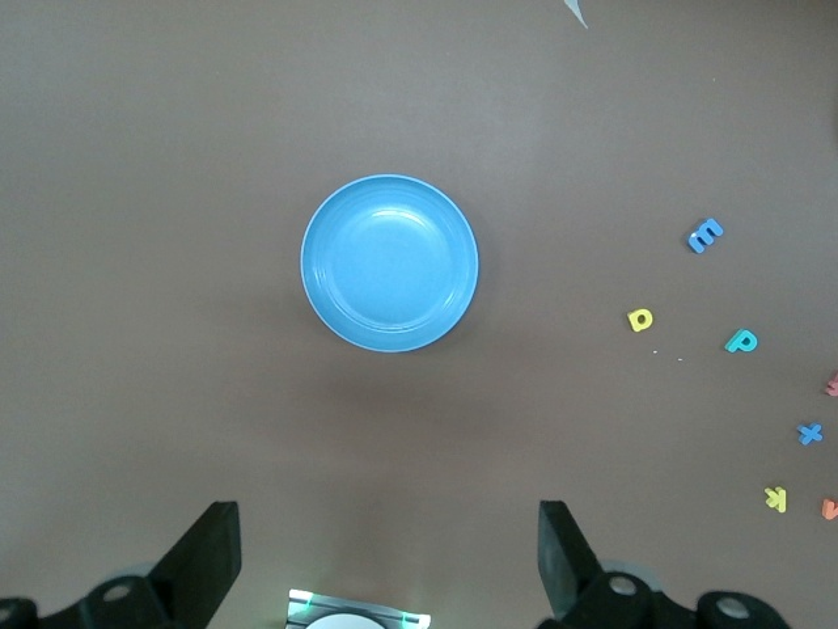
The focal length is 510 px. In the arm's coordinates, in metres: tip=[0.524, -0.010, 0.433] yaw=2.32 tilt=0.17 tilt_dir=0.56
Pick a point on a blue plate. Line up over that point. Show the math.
Blue plate: at (389, 262)
Going straight down, the gripper lands at: (425, 279)
Offset right in the picture ≈ -0.040 m
Offset up in the picture ≈ 0.020 m
Picture right, in the arm's axes = (cos(yaw), sin(yaw)) = (cos(2.32), sin(2.32)) = (-0.681, 0.732)
Picture up, in the arm's axes = (-sin(yaw), cos(yaw)) = (-0.732, -0.681)
Move = offset right · picture right + offset up · picture up = -0.040 · (-0.681, 0.732) + 0.020 · (-0.732, -0.681) = (0.013, -0.043) m
New position = tip + move = (0.524, -0.010) + (0.013, -0.043) = (0.537, -0.053) m
Length of the move = √(0.013² + (-0.043)²) = 0.045 m
Already lined up (within 0.02 m)? 0.045 ≥ 0.02, so no
